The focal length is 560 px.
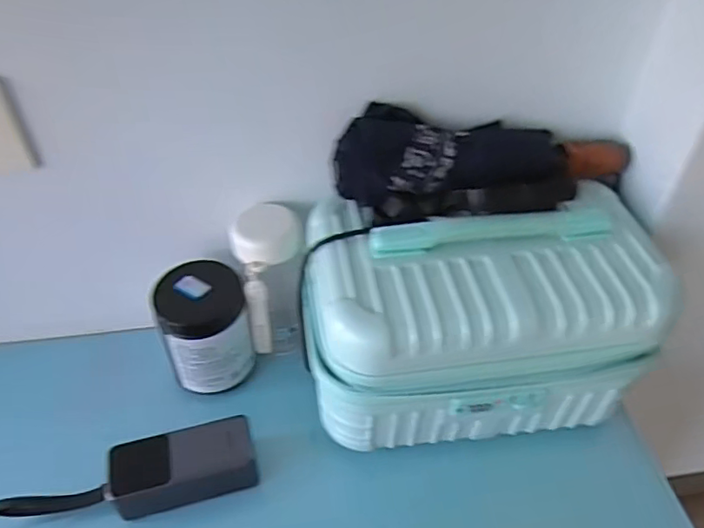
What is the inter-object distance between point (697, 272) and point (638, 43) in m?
0.848

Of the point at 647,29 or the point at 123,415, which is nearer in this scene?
the point at 647,29

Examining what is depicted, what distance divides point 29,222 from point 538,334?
2.788ft

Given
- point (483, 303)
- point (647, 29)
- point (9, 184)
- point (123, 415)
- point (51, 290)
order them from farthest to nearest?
point (123, 415), point (51, 290), point (9, 184), point (647, 29), point (483, 303)

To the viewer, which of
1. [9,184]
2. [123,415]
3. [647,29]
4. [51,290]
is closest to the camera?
[647,29]

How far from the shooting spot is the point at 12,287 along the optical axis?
923 millimetres

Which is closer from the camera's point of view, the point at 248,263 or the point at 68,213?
the point at 248,263

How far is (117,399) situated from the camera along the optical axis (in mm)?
1122

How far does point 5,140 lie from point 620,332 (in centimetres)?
54.2

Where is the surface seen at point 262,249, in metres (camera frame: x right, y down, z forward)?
(-0.088, -0.014, 0.549)

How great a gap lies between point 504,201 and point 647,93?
20.5 cm

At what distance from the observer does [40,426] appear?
1033mm

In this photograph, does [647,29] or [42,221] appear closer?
[647,29]

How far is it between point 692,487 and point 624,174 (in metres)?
1.093

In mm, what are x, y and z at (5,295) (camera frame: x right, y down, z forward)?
(-561, 51, 913)

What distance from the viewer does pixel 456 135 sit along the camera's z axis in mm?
519

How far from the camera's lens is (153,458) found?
0.511m

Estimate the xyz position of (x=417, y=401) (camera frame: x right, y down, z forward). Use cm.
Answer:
(5.6, 11.8, 48.3)

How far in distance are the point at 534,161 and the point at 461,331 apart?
20.7 centimetres

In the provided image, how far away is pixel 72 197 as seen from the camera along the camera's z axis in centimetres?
98.5

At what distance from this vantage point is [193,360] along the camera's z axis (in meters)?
0.565

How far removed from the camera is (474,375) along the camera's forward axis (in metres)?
0.470

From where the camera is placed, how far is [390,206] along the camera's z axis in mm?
505
